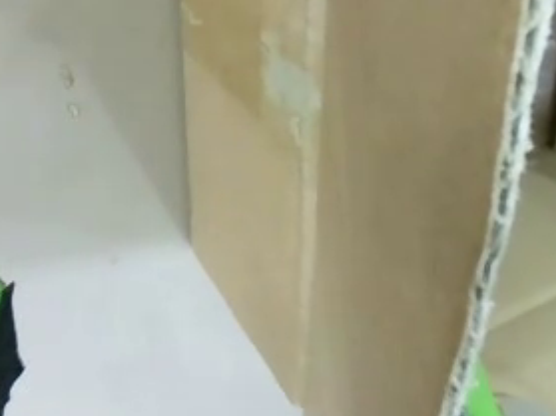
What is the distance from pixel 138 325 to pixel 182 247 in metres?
0.047

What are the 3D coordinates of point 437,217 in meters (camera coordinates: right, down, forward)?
(0.020, 0.001, 0.090)

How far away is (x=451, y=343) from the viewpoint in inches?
3.60

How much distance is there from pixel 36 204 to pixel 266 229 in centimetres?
10.6

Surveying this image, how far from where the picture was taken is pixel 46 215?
0.287 m

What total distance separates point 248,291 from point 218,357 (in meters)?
0.127

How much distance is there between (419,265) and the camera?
3.80 inches

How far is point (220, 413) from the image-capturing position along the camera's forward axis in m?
0.411

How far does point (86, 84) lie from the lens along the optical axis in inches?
10.46

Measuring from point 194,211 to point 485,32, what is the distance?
0.250 m

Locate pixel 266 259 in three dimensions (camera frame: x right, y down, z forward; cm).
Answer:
(-0.4, 1.7, 24.1)

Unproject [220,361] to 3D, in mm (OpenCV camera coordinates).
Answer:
(-30, 83, 386)

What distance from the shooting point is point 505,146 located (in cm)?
7.6

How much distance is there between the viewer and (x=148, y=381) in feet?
1.208

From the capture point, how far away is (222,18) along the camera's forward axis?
0.226m

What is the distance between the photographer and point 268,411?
0.432m

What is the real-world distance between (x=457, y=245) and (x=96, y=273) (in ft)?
0.825

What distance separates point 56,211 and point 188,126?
6.5 cm
